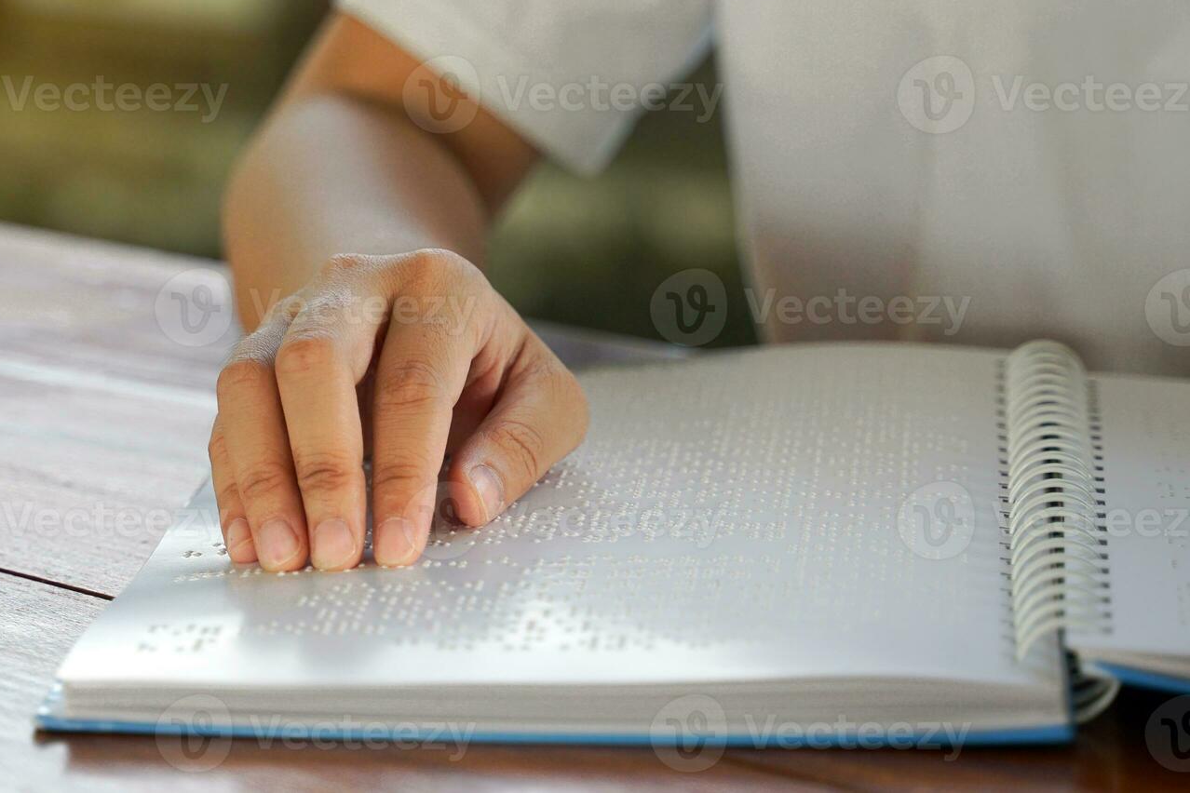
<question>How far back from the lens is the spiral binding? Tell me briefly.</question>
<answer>25 inches from the camera.</answer>
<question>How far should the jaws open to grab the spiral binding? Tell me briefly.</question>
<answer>Something like 1 inch.</answer>
